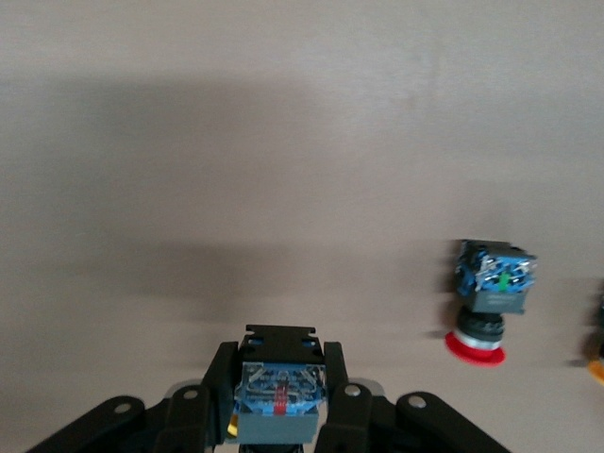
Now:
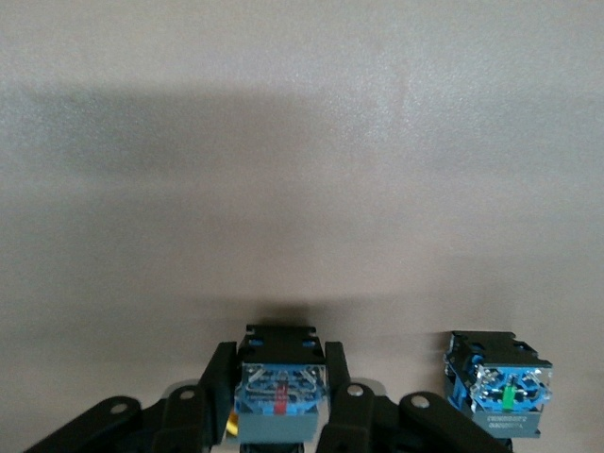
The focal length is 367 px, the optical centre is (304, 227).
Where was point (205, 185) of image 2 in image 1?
[289, 115]
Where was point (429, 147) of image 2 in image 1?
[456, 93]
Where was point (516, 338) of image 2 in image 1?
[512, 245]
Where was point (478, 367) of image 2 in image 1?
[483, 258]
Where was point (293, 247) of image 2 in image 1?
[349, 166]
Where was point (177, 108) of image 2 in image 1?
[274, 54]
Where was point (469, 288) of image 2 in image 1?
[478, 205]
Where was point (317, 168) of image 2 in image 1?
[372, 105]
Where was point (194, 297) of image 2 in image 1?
[273, 203]
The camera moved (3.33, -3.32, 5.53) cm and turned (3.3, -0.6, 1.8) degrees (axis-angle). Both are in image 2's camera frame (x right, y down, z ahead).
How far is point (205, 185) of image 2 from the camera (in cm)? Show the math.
In image 1: (289, 115)
Lens distortion: small
With the camera's turn undone = (289, 115) rotated by (-3.3, 0.6, -1.8) degrees = (290, 138)
Disparity in x = 290 - 205 = 85 px
Pixels from centre = 290 - 304 = -14 px
Depth = (focal length * move right - pixels from centre * move ahead) / disparity = (367 * 3.33 - (-14) * 5.53) / 85 = (1222.11 - (-77.42)) / 85 = 1299.53 / 85 = 15.3 cm
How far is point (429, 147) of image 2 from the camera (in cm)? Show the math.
In image 1: (456, 93)
Lens distortion: small
With the camera's turn undone = (456, 93) rotated by (-3.3, 0.6, -1.8) degrees = (454, 111)
Disparity in y = 111 - 147 = -36 px
Pixels from centre = 111 - 227 = -116 px
Depth = (focal length * move down - pixels from centre * move ahead) / disparity = (367 * (-3.32) - (-116) * 5.53) / (-36) = (-1218.44 - (-641.48)) / (-36) = -576.96 / (-36) = 16.0 cm
